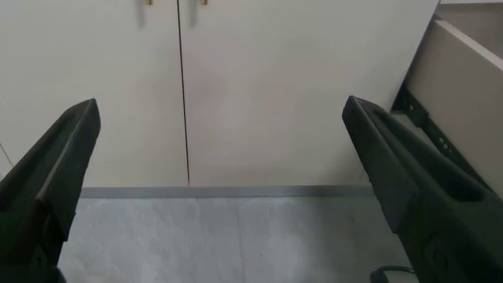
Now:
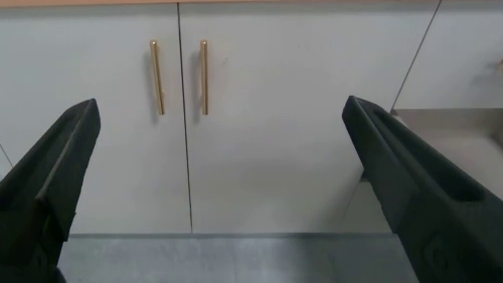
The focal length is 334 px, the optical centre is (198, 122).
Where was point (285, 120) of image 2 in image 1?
[302, 19]
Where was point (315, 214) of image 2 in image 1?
[333, 159]
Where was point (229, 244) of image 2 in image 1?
[233, 204]
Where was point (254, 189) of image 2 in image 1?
[262, 124]
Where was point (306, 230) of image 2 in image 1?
[322, 181]
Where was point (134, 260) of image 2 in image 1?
[123, 221]
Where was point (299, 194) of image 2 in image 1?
[315, 132]
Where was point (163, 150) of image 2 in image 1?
[153, 65]
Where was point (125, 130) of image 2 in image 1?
[105, 35]
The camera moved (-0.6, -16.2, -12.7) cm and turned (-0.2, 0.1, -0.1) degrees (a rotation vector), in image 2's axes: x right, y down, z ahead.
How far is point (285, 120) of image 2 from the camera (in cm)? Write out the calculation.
Match in image 1: (302, 19)
Lens distortion: small
With the camera's turn undone = (302, 19) rotated by (0.2, -0.1, 0.1) degrees = (302, 18)
Disparity in y = 18 − 120 = -102 px
Pixels from centre = 18 − 122 = -104 px
Depth = (focal length × move down − pixels from centre × move ahead) ÷ disparity = (334 × (-16.2) − (-104) × (-12.7)) ÷ (-102) = (-5410.8 − 1320.8) ÷ (-102) = -6731.6 ÷ (-102) = 66.0 cm
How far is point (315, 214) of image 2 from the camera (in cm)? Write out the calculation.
Match in image 1: (333, 159)
Lens distortion: small
With the camera's turn undone = (333, 159) rotated by (0.2, -0.1, 0.1) degrees = (332, 158)
Disparity in y = 158 − 214 = -56 px
Pixels from centre = 158 − 122 = 36 px
Depth = (focal length × move down − pixels from centre × move ahead) ÷ disparity = (334 × (-16.2) − 36 × (-12.7)) ÷ (-56) = (-5410.8 − (-457.2)) ÷ (-56) = -4953.6 ÷ (-56) = 88.5 cm
